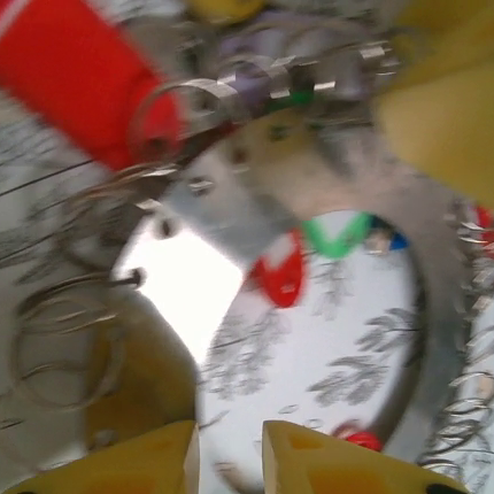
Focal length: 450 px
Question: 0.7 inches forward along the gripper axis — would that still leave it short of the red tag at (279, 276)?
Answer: Yep

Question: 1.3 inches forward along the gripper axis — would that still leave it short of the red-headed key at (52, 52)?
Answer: Nope

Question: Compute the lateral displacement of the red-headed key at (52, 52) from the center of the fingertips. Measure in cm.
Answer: Left 3.2 centimetres

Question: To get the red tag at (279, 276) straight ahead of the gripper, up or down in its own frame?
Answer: Up

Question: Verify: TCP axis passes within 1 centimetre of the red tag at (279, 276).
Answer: Nope

